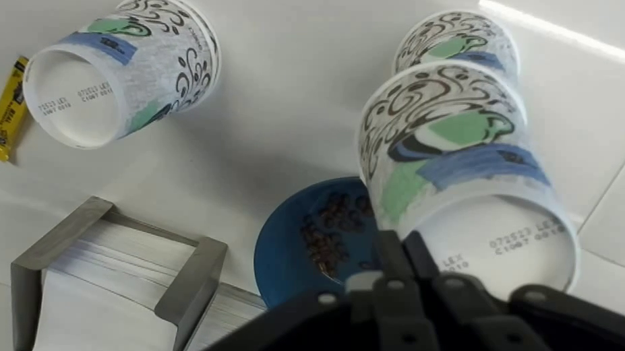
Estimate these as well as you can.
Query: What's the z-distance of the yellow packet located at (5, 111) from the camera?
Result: Its depth is about 44.2 cm.
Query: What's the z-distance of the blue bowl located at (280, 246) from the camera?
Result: Its depth is about 41.3 cm.
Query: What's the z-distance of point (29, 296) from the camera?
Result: Its depth is about 40.5 cm.
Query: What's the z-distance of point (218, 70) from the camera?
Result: Its depth is about 39.6 cm.
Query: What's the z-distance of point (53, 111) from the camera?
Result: Its depth is about 30.0 cm.
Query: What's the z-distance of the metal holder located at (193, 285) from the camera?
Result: Its depth is about 42.1 cm.
